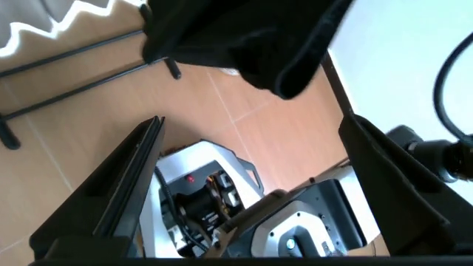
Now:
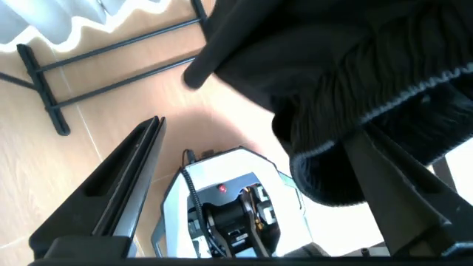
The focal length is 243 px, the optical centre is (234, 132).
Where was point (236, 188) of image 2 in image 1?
[202, 176]
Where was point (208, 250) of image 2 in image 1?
[182, 239]
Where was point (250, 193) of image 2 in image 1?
[213, 182]
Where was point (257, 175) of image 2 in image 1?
[219, 162]
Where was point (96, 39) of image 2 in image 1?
[41, 47]
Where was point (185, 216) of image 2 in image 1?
[159, 208]
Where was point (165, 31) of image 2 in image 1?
[116, 39]
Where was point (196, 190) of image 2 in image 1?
[167, 182]
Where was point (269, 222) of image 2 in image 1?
[234, 205]
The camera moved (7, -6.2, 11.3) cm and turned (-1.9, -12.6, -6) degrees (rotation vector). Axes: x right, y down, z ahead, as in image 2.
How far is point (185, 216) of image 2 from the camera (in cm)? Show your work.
In image 1: (159, 208)
Lens distortion: small
Without the rotation = (159, 208) rotated by (1.9, 12.6, 6) degrees = (208, 191)
Parallax in y = 191 - 216 = -25 px
Pixels from centre = 191 - 132 = 59 px
Depth = (focal length * move down - pixels from centre * move ahead) / parallax = (243 * (-6.2) - 59 * 11.3) / (-25) = (-1506.6 - 666.7) / (-25) = -2173.3 / (-25) = 86.9 cm
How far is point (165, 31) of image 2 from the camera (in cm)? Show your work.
In image 1: (116, 39)
Lens distortion: small
Without the rotation = (116, 39) rotated by (1.9, 12.6, 6) degrees = (185, 28)
Parallax in x = 185 - 165 = 20 px
Pixels from centre = 185 - 234 = -49 px
Depth = (focal length * move right - pixels from centre * move ahead) / parallax = (243 * 7 - (-49) * 11.3) / 20 = (1701 - (-553.7)) / 20 = 2254.7 / 20 = 112.7 cm
